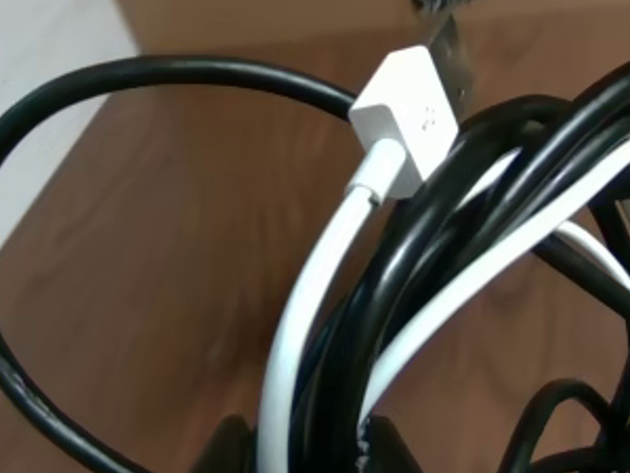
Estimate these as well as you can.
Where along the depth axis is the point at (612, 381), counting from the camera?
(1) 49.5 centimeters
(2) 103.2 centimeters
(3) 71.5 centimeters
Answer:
(1)
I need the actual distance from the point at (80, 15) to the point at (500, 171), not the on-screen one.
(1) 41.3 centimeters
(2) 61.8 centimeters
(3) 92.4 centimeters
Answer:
(3)
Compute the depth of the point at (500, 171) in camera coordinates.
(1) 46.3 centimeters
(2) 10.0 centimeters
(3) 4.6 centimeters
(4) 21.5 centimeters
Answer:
(2)
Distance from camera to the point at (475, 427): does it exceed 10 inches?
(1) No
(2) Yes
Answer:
(2)
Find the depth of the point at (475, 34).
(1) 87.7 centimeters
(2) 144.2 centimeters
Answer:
(1)
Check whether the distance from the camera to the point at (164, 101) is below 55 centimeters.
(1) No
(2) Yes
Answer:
(1)
